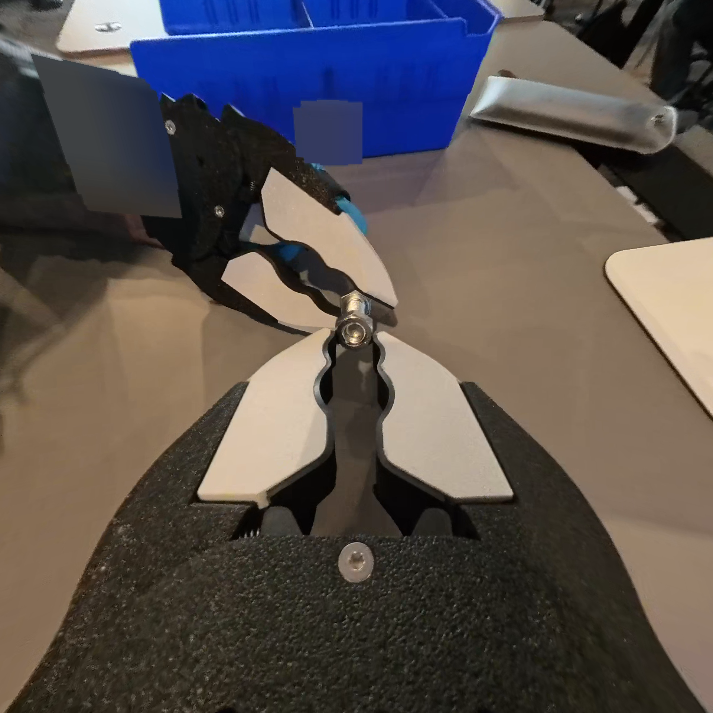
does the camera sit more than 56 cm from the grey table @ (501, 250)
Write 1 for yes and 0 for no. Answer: 0
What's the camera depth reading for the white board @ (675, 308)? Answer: Along the camera's viewing axis, the white board @ (675, 308) is 23.1 cm out.
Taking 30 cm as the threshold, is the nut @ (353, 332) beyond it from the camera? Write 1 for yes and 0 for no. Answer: 0
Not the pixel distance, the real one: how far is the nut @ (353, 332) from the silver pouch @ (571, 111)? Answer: The nut @ (353, 332) and the silver pouch @ (571, 111) sit about 41.1 cm from each other.
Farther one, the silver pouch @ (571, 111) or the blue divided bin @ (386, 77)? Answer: Between the silver pouch @ (571, 111) and the blue divided bin @ (386, 77), the greater distance from the camera belongs to the silver pouch.
